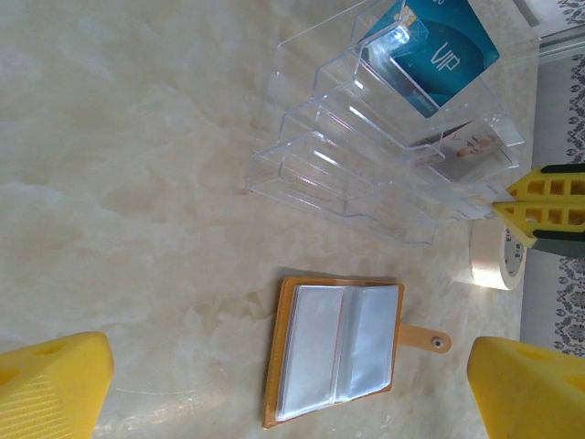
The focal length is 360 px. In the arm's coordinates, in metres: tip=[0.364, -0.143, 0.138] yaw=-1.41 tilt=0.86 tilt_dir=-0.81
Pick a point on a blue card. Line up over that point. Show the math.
Blue card: pixel (439, 51)
Spot straight below the gripper: (122, 287)
Error right in the picture: about 0.140 m
Error up in the picture: about 0.131 m
Picture right, in the arm's axes = (cos(yaw), sin(yaw)) = (cos(-1.41), sin(-1.41)) = (0.160, -0.987)
Picture up, in the arm's axes = (-sin(yaw), cos(yaw)) = (0.987, 0.160)
Move = error right * picture right + error up * picture up = 0.140 * (0.160, -0.987) + 0.131 * (0.987, 0.160) = (0.152, -0.117) m
Goal = tip + move = (0.364, -0.143) + (0.152, -0.117) = (0.516, -0.260) m
Distance to move = sqrt(0.152^2 + (-0.117)^2) = 0.192 m
Already lined up (within 0.02 m)? 0.192 >= 0.02, so no
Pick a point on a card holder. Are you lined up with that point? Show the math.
Card holder: pixel (334, 352)
Spot straight below the gripper: (122, 287)
Error right in the picture: about 0.156 m
Error up in the picture: about -0.070 m
Picture right, in the arm's axes = (cos(yaw), sin(yaw)) = (cos(-1.41), sin(-1.41)) = (0.160, -0.987)
Picture up, in the arm's axes = (-sin(yaw), cos(yaw)) = (0.987, 0.160)
Move = error right * picture right + error up * picture up = 0.156 * (0.160, -0.987) + (-0.070) * (0.987, 0.160) = (-0.044, -0.165) m
Goal = tip + move = (0.364, -0.143) + (-0.044, -0.165) = (0.320, -0.308) m
Distance to move = sqrt((-0.044)^2 + (-0.165)^2) = 0.171 m
Lined up (within 0.02 m)? 0.171 >= 0.02, so no
